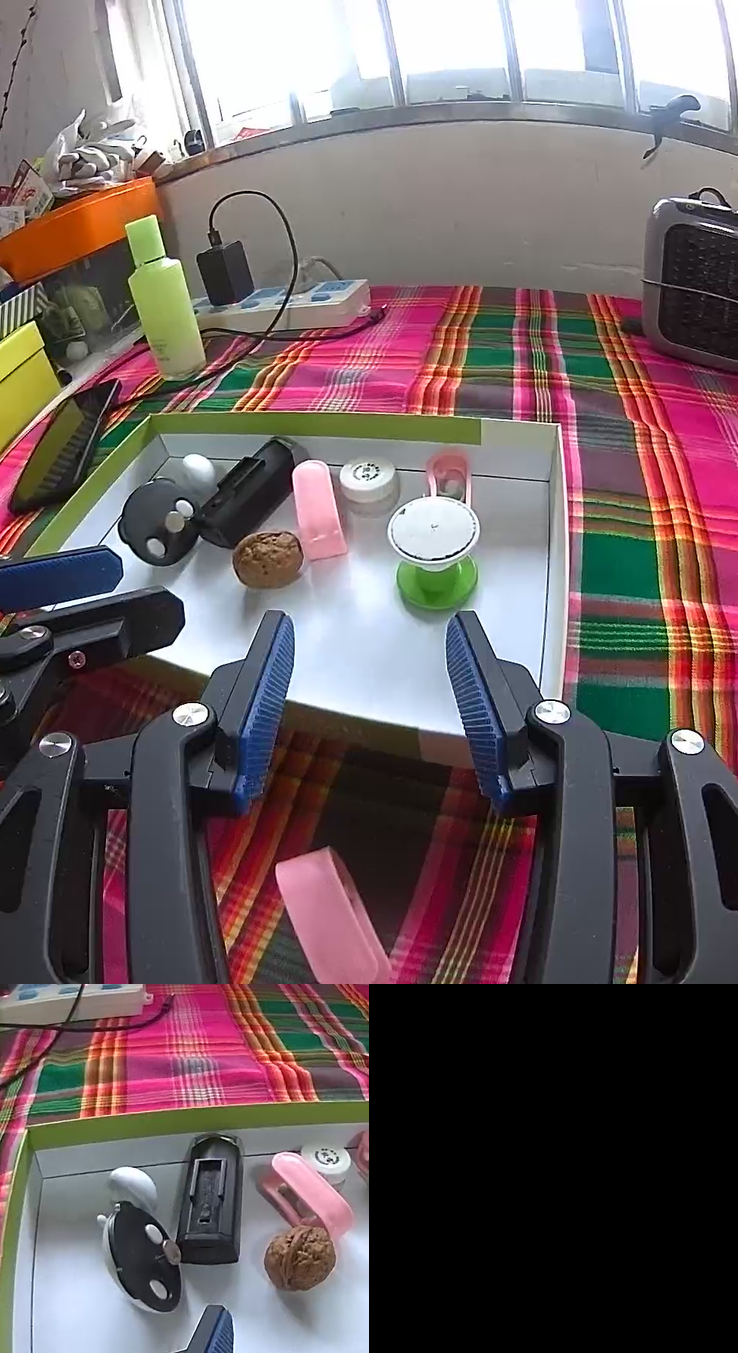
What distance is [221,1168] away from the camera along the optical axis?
0.198 meters

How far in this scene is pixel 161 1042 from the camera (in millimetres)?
339

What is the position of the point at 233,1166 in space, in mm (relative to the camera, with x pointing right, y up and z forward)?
(23, 1, 202)

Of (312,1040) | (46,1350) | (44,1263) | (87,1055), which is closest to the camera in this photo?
(46,1350)

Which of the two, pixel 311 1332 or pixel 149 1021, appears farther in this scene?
pixel 149 1021

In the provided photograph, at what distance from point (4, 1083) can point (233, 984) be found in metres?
0.276

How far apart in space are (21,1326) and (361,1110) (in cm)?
20.1

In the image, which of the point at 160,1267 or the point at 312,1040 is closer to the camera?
the point at 160,1267

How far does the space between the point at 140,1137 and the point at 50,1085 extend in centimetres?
11.7

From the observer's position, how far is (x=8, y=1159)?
24.1cm

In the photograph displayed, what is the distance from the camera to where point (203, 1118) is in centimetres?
21.5

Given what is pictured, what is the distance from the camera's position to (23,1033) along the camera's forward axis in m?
0.364

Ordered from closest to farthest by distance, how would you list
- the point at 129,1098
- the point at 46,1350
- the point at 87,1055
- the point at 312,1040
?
the point at 46,1350, the point at 129,1098, the point at 87,1055, the point at 312,1040

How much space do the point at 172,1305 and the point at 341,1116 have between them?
136 millimetres

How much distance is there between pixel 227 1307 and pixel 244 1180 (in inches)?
2.92

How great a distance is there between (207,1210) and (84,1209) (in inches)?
2.65

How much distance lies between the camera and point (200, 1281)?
0.595 feet

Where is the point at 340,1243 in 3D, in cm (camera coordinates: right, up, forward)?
(7.4, -3.6, 19.4)

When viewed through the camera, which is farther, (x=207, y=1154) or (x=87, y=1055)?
(x=87, y=1055)

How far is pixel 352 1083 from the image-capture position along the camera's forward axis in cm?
29.3

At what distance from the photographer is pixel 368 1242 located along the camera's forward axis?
19.3cm

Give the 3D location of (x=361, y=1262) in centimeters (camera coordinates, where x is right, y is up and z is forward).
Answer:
(8.2, -4.4, 18.5)

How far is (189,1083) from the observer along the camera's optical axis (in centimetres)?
29.3
